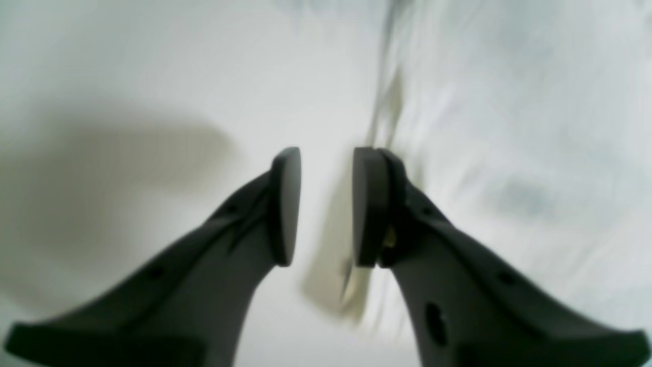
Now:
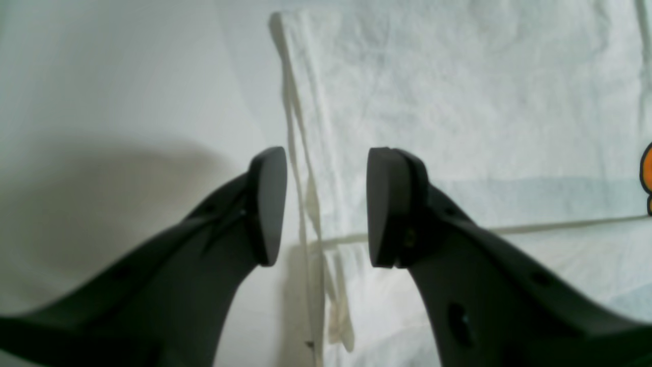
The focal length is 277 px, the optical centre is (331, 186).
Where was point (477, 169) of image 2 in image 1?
[556, 118]
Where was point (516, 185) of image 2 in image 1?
[586, 145]
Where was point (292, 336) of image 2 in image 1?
[331, 246]
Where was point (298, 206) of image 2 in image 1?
[376, 101]
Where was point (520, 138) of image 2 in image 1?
[599, 101]
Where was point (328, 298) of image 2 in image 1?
hidden
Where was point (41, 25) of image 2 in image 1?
out of view
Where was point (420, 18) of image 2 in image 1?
out of view
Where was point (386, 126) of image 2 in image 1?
[485, 47]
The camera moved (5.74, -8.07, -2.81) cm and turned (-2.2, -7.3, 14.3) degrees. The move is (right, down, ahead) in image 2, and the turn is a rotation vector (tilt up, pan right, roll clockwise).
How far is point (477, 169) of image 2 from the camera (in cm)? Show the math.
Same point in image 1: (556, 118)
Lens distortion: small
With the camera's turn undone = (556, 118) rotated by (2.2, 7.3, -14.3) degrees = (596, 32)
Parallax in y = 32 - 169 = -137 px
Pixels from centre = 32 - 186 = -154 px
Depth = (focal length * move down - pixels from centre * move ahead) / parallax = (277 * (-8.07) - (-154) * (-2.81)) / (-137) = (-2235.39 - 432.74) / (-137) = -2668.13 / (-137) = 19.5 cm
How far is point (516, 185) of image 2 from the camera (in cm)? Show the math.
Same point in image 1: (586, 145)
Lens distortion: small
With the camera's turn undone = (586, 145) rotated by (2.2, 7.3, -14.3) degrees = (640, 51)
Parallax in y = 51 - 185 = -134 px
Pixels from centre = 51 - 186 = -135 px
Depth = (focal length * move down - pixels from centre * move ahead) / parallax = (277 * (-8.07) - (-135) * (-2.81)) / (-134) = (-2235.39 - 379.35) / (-134) = -2614.74 / (-134) = 19.5 cm
